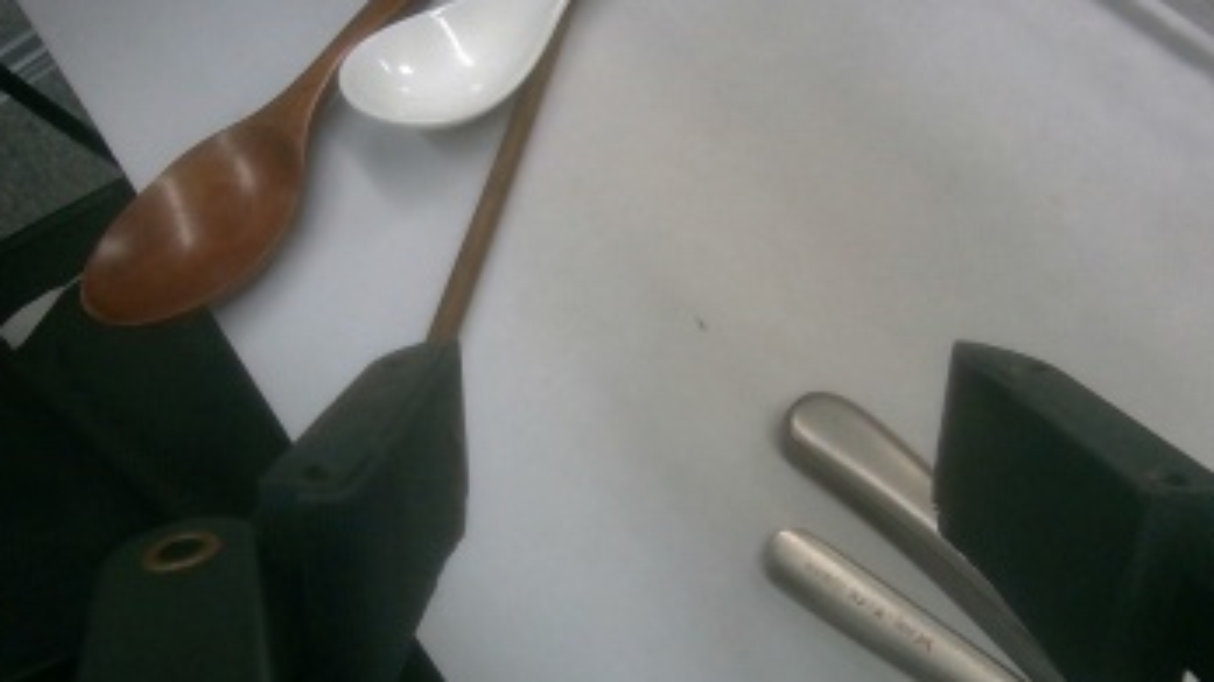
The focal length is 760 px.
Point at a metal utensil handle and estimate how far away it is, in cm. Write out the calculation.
Position in the image: (816, 571)
Opposite edges: (919, 677), (950, 631)
Apparent span = sqrt((950 - 919)**2 + (677 - 631)**2) = 55 px
Actual span ~ 1.2 cm
Distance from the camera = focal length * actual span / apparent span = 760 * 1.2 / 55 = 16.6 cm
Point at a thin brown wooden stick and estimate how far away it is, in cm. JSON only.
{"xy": [456, 302], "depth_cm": 19.1}
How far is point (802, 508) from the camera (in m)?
0.171
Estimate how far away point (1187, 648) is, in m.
0.069
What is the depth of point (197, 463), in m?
0.195
